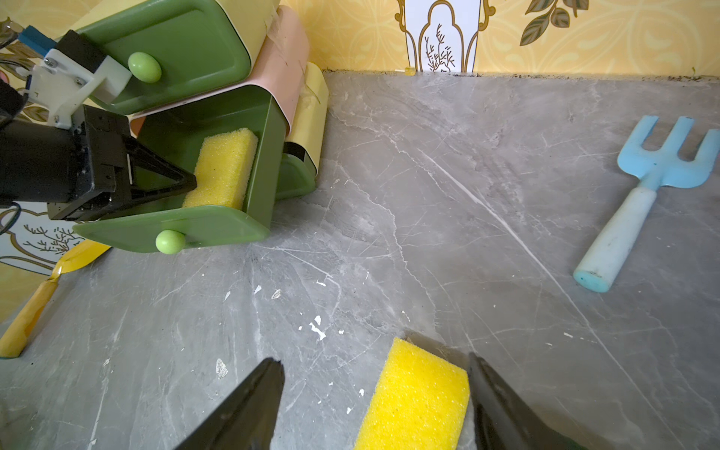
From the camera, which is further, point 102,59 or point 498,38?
point 498,38

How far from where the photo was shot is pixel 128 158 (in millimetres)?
207

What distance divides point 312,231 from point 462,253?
191 millimetres

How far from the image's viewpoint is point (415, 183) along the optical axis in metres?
0.340

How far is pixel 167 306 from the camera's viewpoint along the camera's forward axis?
0.343 meters

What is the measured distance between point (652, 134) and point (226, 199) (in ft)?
1.549

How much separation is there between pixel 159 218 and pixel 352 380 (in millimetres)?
224

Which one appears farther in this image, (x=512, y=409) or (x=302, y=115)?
(x=302, y=115)

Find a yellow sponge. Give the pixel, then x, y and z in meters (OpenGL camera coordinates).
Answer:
(225, 167), at (-0.151, 0.059, -0.269)

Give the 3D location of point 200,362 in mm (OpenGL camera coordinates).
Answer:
(-190, -145, -288)

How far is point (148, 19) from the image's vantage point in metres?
0.218

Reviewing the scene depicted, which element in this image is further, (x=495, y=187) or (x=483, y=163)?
(x=483, y=163)

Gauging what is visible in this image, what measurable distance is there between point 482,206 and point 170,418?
1.318ft

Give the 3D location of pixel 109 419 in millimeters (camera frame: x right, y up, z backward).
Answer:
(-289, -200, -282)

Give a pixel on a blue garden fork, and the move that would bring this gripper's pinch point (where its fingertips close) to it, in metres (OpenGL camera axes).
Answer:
[642,195], offset (0.251, 0.077, -0.136)

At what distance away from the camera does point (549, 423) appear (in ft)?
0.625

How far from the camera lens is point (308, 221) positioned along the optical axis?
354mm

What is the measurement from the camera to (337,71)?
1.895ft

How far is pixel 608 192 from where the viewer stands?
268 mm
